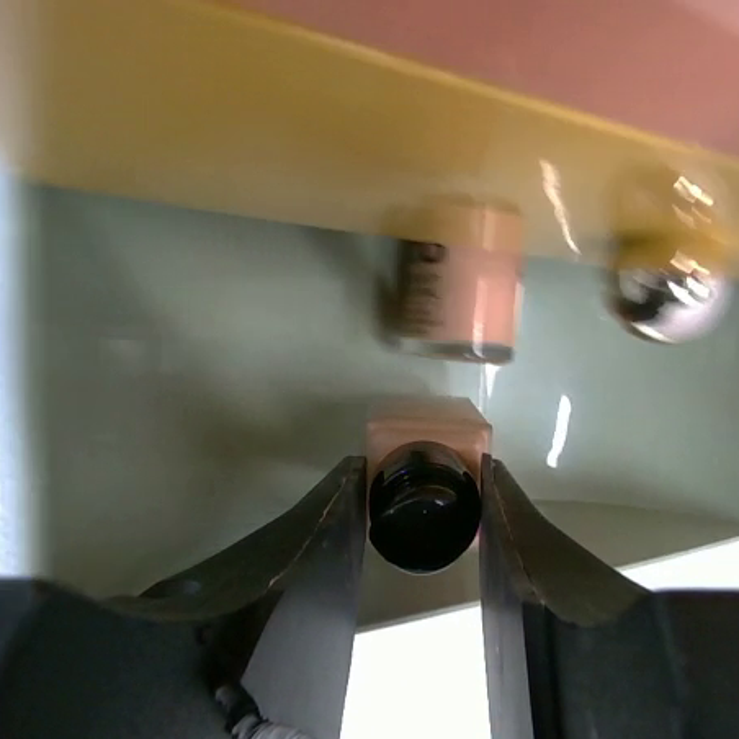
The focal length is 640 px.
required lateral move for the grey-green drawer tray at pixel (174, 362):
Left.
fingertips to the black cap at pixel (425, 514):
2.2 cm.
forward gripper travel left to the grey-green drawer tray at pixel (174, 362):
5.7 cm.
